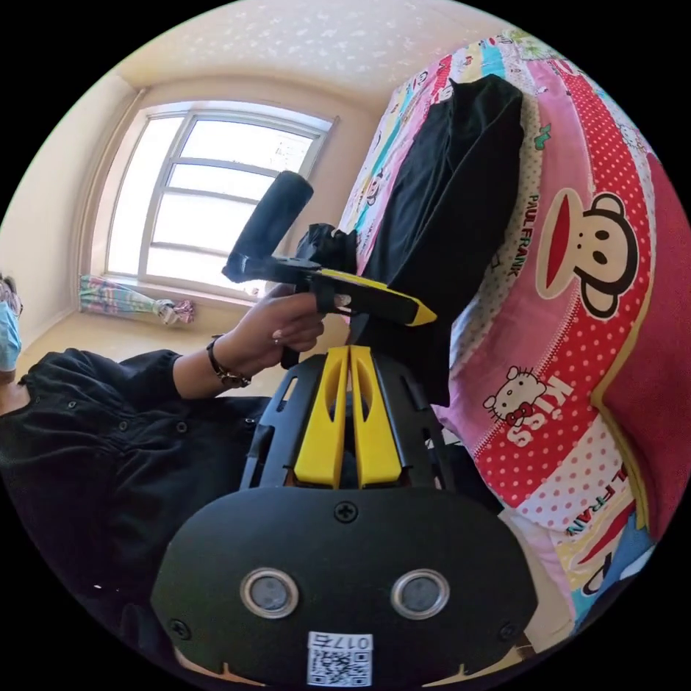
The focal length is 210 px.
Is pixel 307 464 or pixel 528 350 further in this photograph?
pixel 528 350

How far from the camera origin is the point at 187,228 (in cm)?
132.3

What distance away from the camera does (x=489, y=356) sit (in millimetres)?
250

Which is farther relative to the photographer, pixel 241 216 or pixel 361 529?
pixel 241 216

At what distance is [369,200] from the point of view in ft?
2.498

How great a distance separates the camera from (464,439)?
0.243 metres

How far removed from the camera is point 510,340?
226mm

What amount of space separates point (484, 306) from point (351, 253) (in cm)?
64.1

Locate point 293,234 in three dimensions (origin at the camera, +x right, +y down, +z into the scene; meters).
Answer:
(-0.404, -0.868, 1.462)

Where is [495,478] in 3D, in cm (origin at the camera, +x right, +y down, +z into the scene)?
(19.3, 16.6, 18.7)

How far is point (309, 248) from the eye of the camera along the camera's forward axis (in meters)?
0.750

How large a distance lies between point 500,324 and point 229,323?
1.827 metres

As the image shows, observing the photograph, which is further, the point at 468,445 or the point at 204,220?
the point at 204,220

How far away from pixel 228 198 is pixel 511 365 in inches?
80.60

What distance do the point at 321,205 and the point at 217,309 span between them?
1.194 m

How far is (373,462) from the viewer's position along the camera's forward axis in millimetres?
61

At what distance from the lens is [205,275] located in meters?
1.537

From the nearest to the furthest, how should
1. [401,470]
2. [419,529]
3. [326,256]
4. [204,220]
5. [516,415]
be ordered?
1. [419,529]
2. [401,470]
3. [516,415]
4. [326,256]
5. [204,220]

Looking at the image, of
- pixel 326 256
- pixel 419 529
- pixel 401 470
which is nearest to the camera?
pixel 419 529

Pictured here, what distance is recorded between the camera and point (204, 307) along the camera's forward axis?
1481 mm

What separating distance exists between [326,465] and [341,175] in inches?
73.42

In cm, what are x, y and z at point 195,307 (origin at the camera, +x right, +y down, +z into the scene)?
(-126.2, -33.0, 145.3)

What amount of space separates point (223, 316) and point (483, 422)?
6.039 ft
